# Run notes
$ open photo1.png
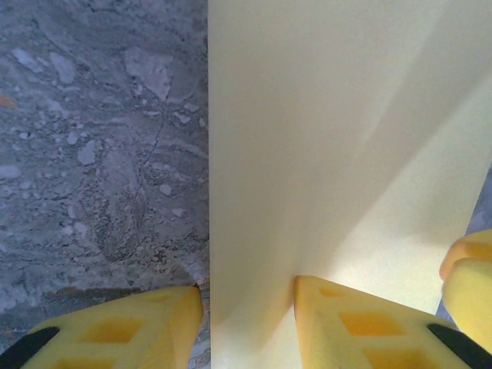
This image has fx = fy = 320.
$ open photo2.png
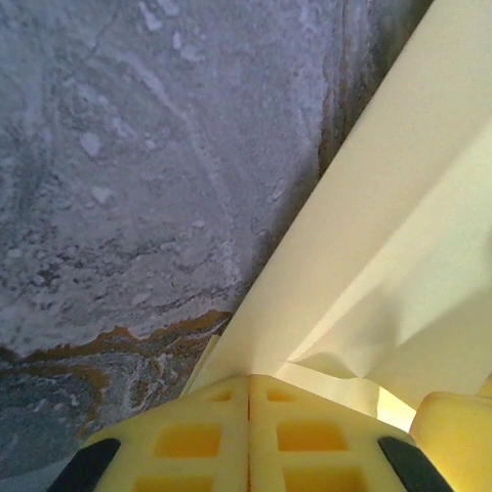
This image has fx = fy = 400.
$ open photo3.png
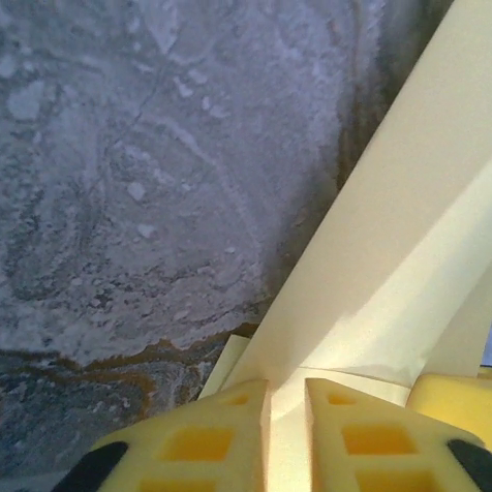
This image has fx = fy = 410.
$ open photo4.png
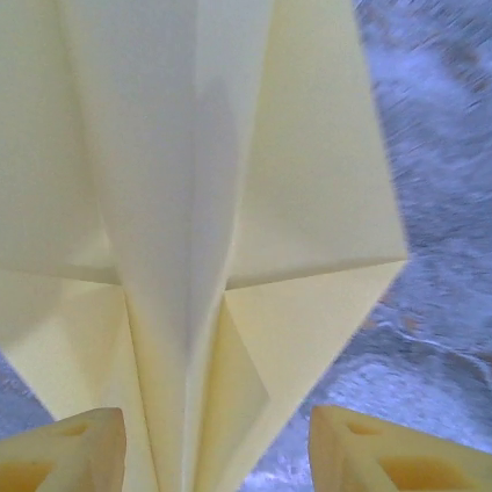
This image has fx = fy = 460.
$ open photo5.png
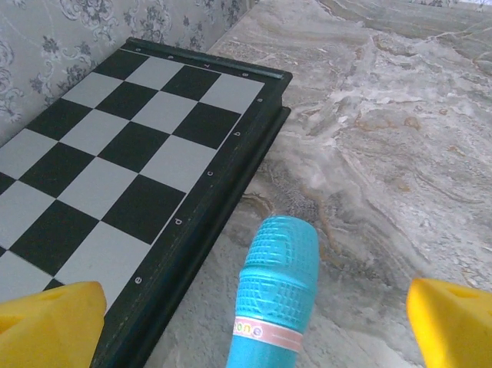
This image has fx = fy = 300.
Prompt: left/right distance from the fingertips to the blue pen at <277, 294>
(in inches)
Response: Right 0.5 in

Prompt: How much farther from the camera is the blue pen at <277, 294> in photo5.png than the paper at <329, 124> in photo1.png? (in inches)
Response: 3.0 in

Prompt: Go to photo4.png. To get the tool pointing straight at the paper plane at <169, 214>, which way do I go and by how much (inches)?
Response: Left 0.4 in, then up 1.5 in

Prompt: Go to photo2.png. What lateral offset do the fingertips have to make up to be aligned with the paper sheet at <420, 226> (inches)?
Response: Right 1.7 in

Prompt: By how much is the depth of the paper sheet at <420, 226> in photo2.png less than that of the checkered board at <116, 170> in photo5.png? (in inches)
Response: 4.3 in

